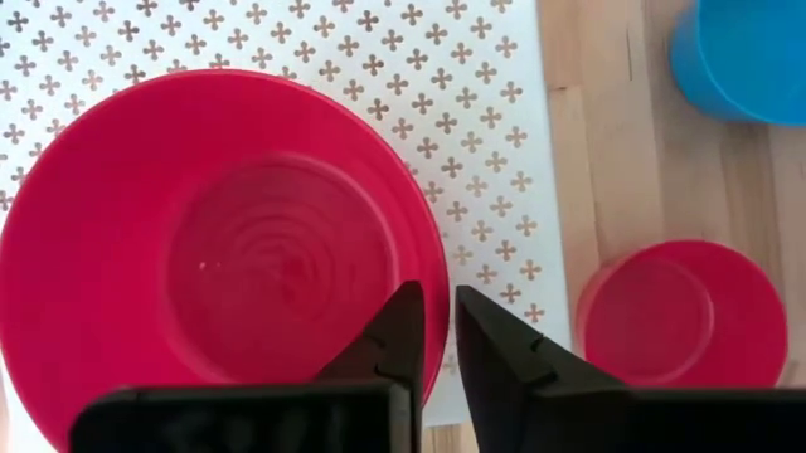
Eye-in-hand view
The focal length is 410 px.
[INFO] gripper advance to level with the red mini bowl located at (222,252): 0.036 m
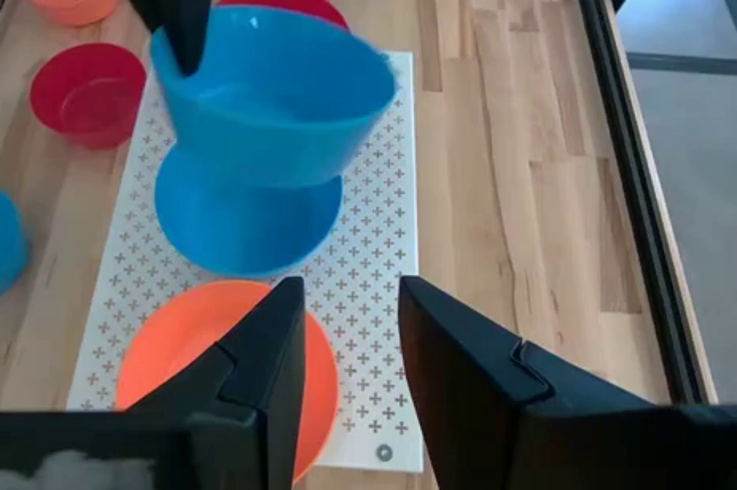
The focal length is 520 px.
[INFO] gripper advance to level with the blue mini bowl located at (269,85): 0.218 m
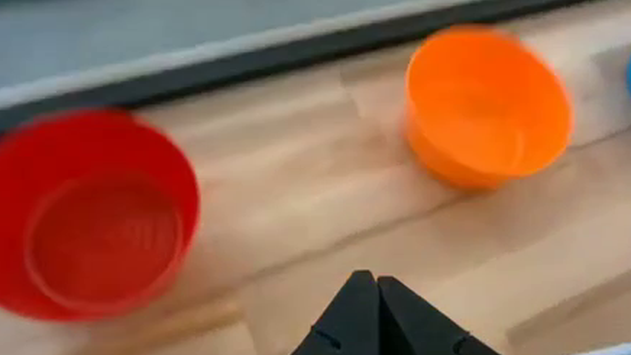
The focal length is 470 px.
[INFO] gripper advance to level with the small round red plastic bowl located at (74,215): 0.166 m
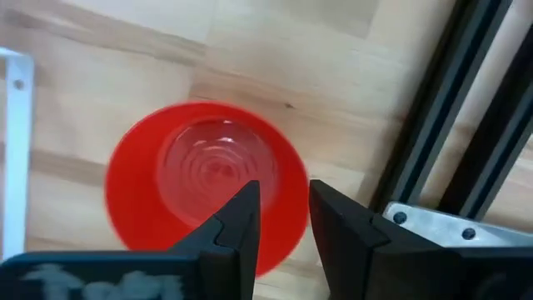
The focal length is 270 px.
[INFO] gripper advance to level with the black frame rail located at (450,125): 0.072 m
